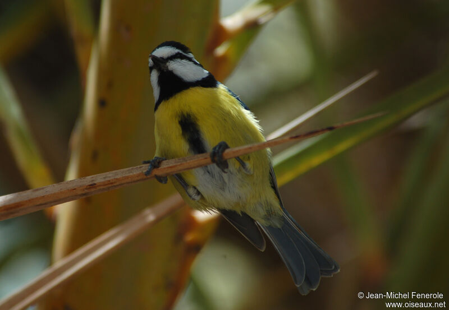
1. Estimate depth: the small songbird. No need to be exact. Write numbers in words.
Two hundred eighty-six millimetres.
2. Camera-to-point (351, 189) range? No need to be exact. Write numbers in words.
Two hundred ninety-six millimetres.
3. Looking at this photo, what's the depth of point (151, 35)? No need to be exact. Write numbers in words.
Two hundred eighty millimetres.
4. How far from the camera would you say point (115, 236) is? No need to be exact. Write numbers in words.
Two hundred forty-two millimetres.
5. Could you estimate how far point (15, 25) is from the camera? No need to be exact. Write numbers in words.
Three hundred seventy-one millimetres.
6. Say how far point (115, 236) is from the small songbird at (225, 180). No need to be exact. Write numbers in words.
Fifty-nine millimetres.
